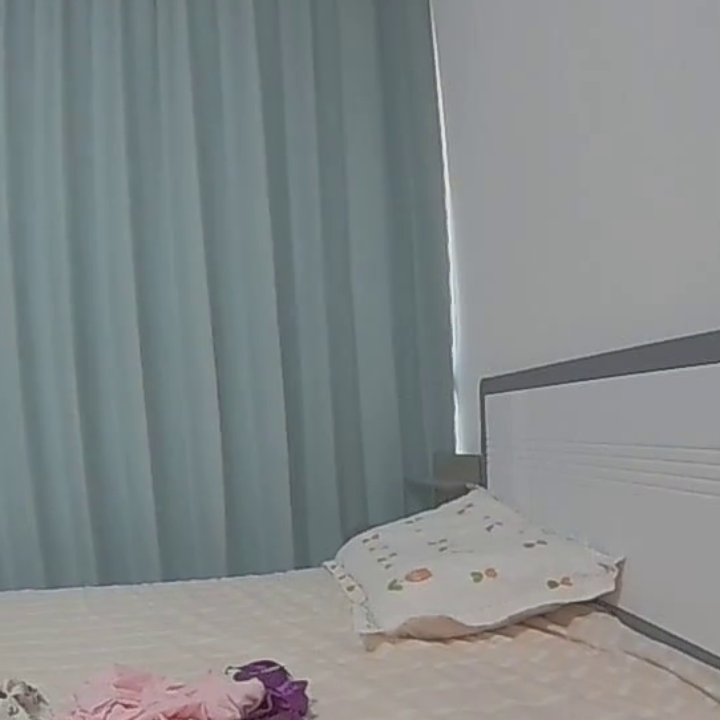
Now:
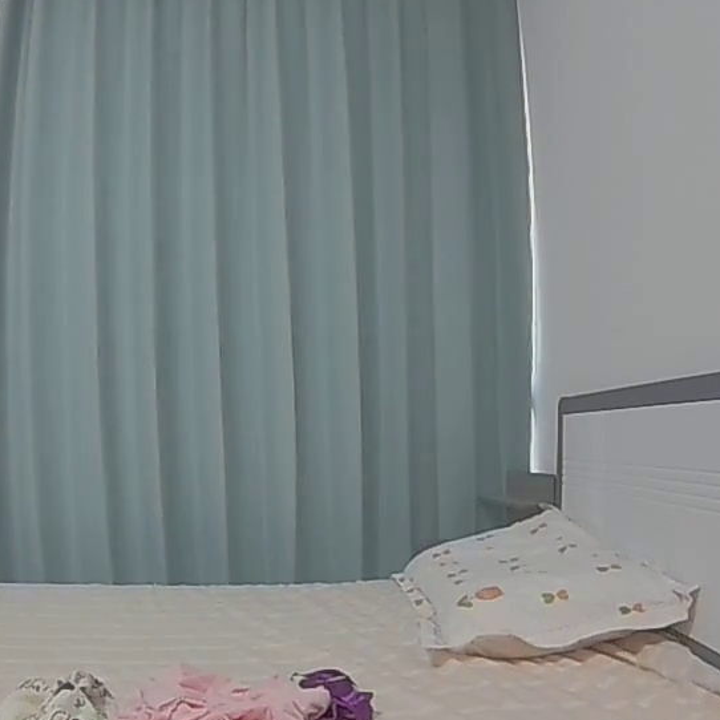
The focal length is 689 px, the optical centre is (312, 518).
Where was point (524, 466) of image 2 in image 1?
[448, 448]
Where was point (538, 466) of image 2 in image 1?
[463, 448]
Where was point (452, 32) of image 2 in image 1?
[364, 19]
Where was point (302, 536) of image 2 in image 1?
[231, 528]
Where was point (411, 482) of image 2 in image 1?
[337, 470]
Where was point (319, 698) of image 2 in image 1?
[253, 689]
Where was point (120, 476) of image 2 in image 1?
[46, 478]
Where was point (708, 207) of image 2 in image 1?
[619, 186]
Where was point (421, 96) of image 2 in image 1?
[334, 84]
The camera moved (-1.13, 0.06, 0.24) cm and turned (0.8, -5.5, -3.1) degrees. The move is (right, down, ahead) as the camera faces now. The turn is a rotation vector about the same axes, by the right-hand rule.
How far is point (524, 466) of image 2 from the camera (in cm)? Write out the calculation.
In image 1: (448, 448)
Lens distortion: small
With the camera's turn undone = (448, 448) rotated by (-0.8, 5.5, 3.1) degrees = (521, 466)
Shift in x = 521 - 524 = -3 px, too small to triangulate
Estimated depth ≈ 203.8 cm
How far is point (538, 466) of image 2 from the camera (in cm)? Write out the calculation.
In image 1: (463, 448)
Lens distortion: small
With the camera's turn undone = (463, 448) rotated by (-0.8, 5.5, 3.1) degrees = (537, 466)
Shift in x = 537 - 538 = -1 px, too small to triangulate
Estimated depth ≈ 197.8 cm
